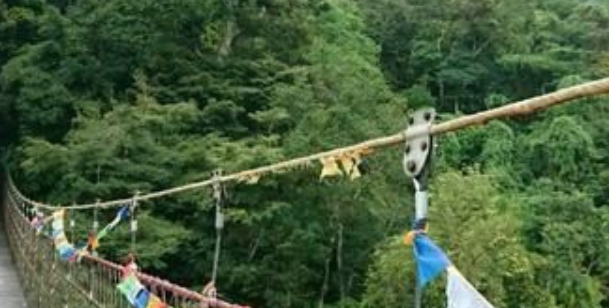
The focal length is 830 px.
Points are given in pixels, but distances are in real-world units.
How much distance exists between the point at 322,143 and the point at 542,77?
45.2 ft

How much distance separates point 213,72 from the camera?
48.1 ft

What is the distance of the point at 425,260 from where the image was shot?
1.45 metres

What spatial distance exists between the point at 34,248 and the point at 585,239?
9.38m

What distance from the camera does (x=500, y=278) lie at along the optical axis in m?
10.8

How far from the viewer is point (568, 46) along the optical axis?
24892 millimetres

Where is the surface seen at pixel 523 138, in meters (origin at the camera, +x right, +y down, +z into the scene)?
(4.84, -0.35, 17.88)

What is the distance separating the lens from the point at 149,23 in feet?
50.5

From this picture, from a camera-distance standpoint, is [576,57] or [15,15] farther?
[576,57]

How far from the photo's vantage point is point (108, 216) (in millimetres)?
11381

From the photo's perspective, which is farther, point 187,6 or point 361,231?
point 187,6

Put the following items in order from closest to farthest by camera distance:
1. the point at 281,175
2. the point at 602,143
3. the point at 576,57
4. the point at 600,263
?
the point at 281,175, the point at 600,263, the point at 602,143, the point at 576,57

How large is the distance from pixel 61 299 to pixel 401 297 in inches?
219

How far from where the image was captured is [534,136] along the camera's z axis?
17.4m

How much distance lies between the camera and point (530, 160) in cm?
1732

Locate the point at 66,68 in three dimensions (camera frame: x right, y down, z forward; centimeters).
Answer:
(-425, -156, 1543)

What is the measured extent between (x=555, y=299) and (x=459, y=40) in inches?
524

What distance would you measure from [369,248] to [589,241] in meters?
4.18

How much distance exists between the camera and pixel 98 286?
488 centimetres

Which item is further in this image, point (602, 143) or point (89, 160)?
point (602, 143)

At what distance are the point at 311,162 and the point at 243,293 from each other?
31.0 ft

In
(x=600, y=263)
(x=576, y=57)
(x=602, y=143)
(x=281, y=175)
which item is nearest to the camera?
(x=281, y=175)

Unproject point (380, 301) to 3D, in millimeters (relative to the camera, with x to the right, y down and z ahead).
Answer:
(1060, 2034, 11462)
